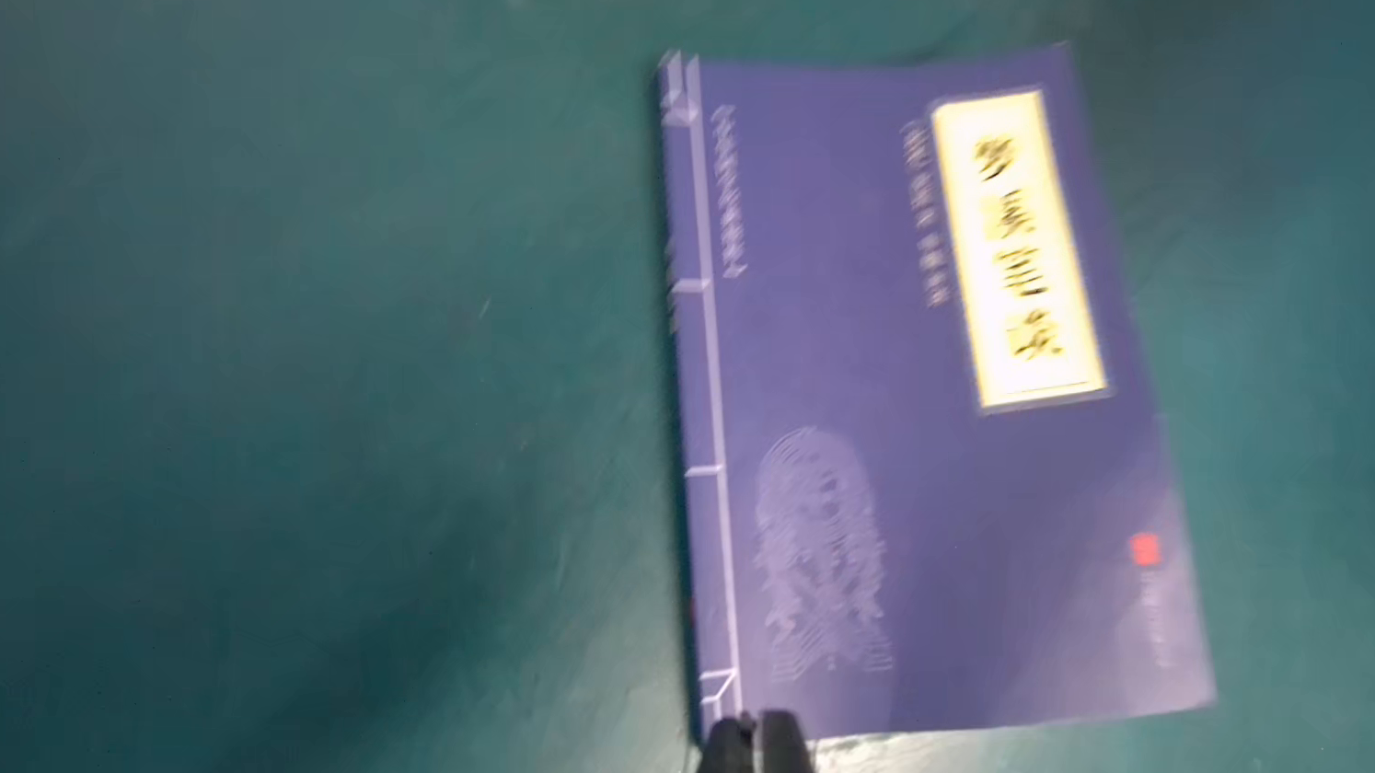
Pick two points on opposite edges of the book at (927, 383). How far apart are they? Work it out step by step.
Actual size ≈ 13.3 cm
Edge pixels: (679, 400), (1146, 369)
Size in pixels = √((1146 - 679)² + (400 - 369)²) = 468 px
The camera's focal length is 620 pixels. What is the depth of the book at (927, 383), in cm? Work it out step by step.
Depth = focal length · actual size / size in pixels = 620 · 13.3 / 468 = 17.6 cm
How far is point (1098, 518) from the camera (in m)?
0.168
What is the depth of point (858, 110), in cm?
18.7
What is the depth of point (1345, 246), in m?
0.280
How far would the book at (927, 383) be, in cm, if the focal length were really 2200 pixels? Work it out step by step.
Depth = focal length · actual size / size in pixels = 2200 · 13.3 / 468 = 62.5 cm
